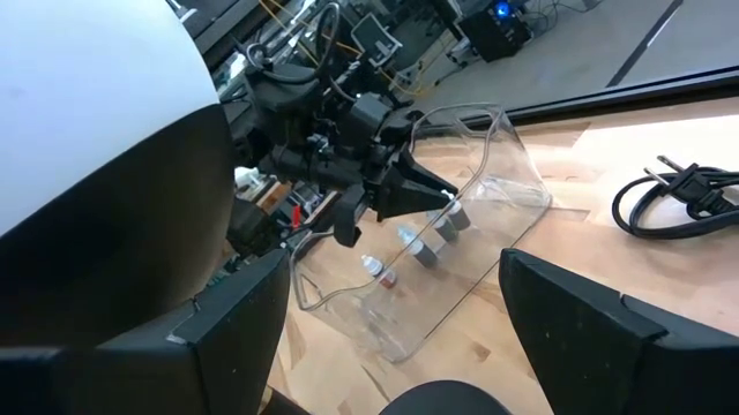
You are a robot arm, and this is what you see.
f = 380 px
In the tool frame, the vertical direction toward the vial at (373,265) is down.
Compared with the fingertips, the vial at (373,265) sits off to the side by 0.005 m left.
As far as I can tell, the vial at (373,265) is 0.445 m from the camera.
